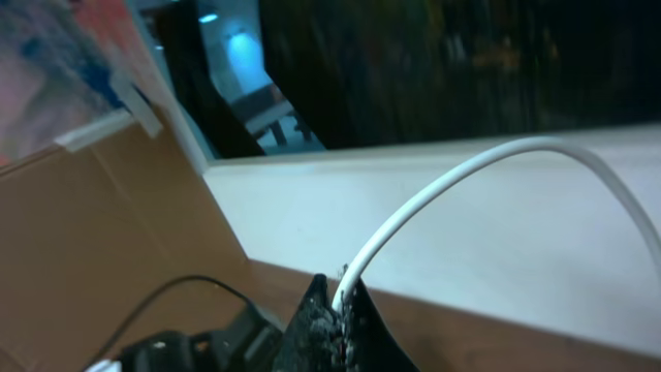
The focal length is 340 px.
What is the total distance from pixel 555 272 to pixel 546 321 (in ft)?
0.42

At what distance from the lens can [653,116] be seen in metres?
0.46

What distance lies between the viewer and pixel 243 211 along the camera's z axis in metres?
1.07

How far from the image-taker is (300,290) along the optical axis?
0.97m

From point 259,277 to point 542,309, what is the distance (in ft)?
2.59

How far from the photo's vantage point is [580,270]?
53.6cm

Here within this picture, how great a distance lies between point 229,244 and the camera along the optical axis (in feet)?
3.87

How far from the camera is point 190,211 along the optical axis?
1082mm

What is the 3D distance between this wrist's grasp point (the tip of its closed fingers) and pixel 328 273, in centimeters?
89.7

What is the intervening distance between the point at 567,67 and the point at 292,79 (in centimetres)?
54.0

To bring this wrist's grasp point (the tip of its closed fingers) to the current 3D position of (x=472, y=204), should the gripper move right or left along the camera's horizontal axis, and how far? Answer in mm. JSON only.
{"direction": "right", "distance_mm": 254}

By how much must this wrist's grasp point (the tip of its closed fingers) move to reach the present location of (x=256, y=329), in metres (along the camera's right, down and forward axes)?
(-0.077, 0.123, 0.269)

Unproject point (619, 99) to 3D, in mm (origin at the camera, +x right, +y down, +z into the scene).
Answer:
(413, -120, 470)

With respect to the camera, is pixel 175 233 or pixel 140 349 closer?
pixel 140 349

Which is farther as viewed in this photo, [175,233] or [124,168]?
[175,233]

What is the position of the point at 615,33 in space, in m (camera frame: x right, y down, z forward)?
(0.381, -0.200, 0.440)

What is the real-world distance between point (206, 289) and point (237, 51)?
0.76m

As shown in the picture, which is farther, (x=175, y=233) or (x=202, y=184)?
(x=202, y=184)

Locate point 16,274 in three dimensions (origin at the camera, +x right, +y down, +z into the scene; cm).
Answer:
(-72.6, 20.9, 77.5)

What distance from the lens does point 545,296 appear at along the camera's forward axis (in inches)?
23.52

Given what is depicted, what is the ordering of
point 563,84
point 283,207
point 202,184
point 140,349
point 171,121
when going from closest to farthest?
point 140,349 → point 563,84 → point 283,207 → point 171,121 → point 202,184

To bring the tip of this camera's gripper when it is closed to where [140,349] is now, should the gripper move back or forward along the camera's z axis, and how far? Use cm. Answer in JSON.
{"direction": "forward", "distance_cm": 24.0}

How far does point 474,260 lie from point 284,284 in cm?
58.1

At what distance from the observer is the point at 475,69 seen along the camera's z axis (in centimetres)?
56.2

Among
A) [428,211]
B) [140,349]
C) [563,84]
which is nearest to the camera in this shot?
[140,349]

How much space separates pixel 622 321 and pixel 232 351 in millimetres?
613

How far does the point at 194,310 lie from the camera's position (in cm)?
106.1
